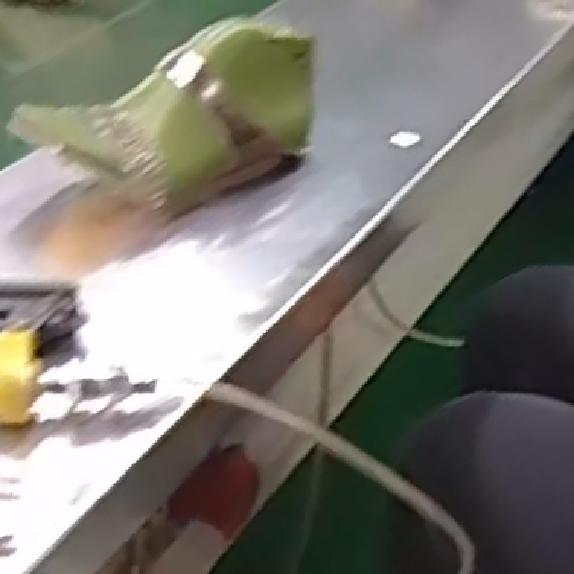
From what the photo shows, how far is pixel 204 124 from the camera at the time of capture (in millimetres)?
737

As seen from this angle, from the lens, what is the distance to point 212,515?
1.001m

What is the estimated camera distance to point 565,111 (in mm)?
2116

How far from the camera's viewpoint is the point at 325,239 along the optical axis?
29.80 inches

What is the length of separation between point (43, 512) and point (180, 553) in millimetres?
481

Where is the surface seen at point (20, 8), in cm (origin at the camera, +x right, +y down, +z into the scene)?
(-27.7, -28.6, 115.6)

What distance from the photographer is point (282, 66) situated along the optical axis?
82.2 centimetres

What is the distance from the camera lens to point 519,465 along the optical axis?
2.827 ft

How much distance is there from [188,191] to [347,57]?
0.520 meters

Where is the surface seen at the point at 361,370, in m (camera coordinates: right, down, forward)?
(0.095, 0.108, 1.414)

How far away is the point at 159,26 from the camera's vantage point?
1770 millimetres

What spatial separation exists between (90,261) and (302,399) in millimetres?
256

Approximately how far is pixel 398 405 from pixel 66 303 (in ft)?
2.733

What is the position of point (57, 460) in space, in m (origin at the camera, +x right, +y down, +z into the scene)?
(-0.123, 0.092, 0.574)

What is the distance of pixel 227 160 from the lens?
29.79 inches

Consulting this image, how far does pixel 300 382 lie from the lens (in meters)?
0.935
